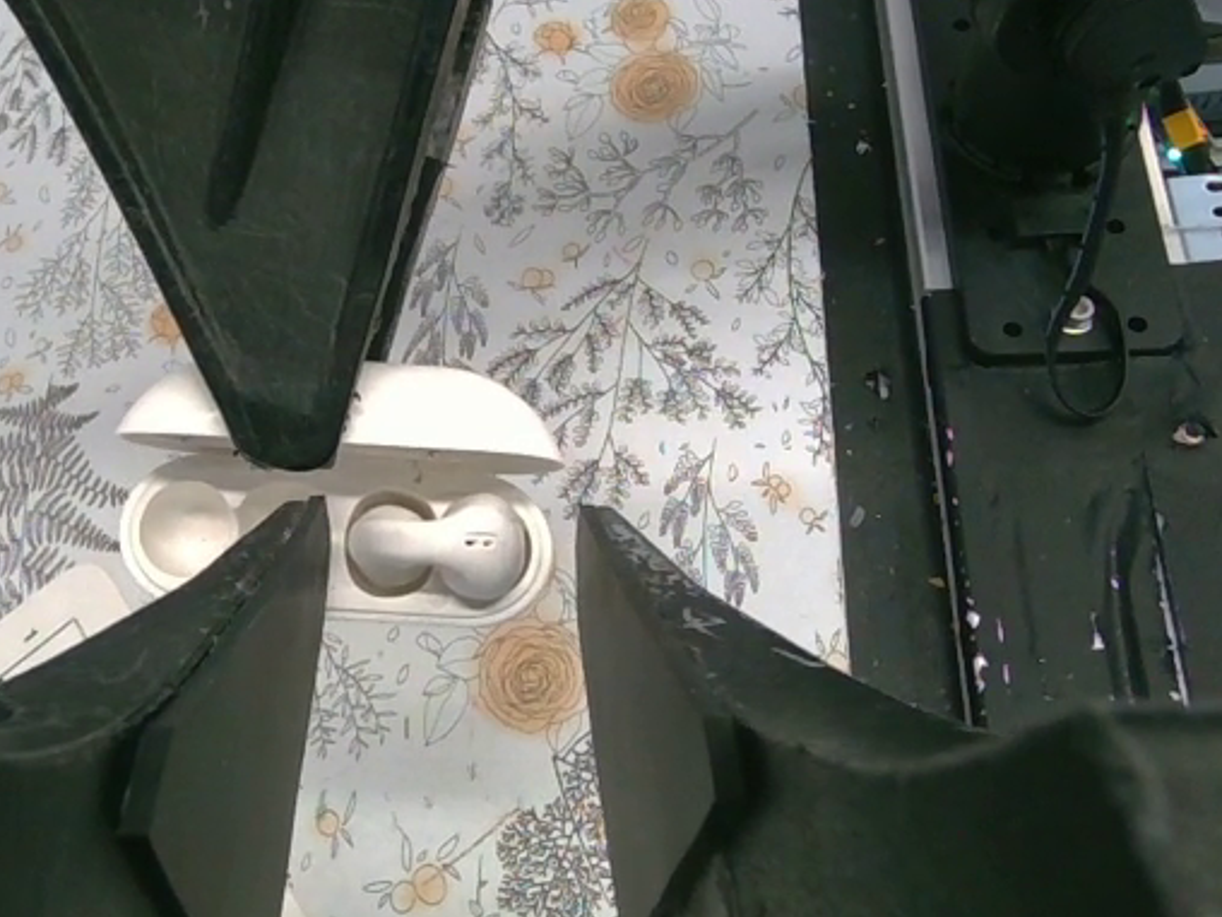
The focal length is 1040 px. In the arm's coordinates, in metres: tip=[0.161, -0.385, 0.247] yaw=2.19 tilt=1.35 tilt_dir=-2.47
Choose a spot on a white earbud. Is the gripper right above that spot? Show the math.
White earbud: at (467, 549)
Where the gripper would land: (452, 536)
Error right in the image ~ 0.002 m
Error up in the image ~ -0.002 m
Image right, in the arm's axes = (cos(yaw), sin(yaw)) = (cos(2.19), sin(2.19)) = (-0.580, 0.814)
Image up, in the arm's axes = (-sin(yaw), cos(yaw)) = (-0.814, -0.580)
Move = error right * image right + error up * image up = 0.002 * (-0.580, 0.814) + (-0.002) * (-0.814, -0.580) = (0.000, 0.003) m
New position = tip + move = (0.161, -0.385) + (0.000, 0.003) = (0.161, -0.382) m
Distance to move = sqrt(0.000**2 + 0.003**2) = 0.003 m
Lined up (within 0.02 m)? 0.003 < 0.02, so yes
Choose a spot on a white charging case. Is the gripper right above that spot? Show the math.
White charging case: at (446, 434)
Where the gripper would land: (452, 536)
Error right in the image ~ 0.003 m
Error up in the image ~ 0.010 m
Image right, in the arm's axes = (cos(yaw), sin(yaw)) = (cos(2.19), sin(2.19)) = (-0.580, 0.814)
Image up, in the arm's axes = (-sin(yaw), cos(yaw)) = (-0.814, -0.580)
Move = error right * image right + error up * image up = 0.003 * (-0.580, 0.814) + 0.010 * (-0.814, -0.580) = (-0.010, -0.003) m
New position = tip + move = (0.161, -0.385) + (-0.010, -0.003) = (0.151, -0.388) m
Distance to move = sqrt((-0.010)**2 + (-0.003)**2) = 0.010 m
Lined up (within 0.02 m)? 0.010 < 0.02, so yes
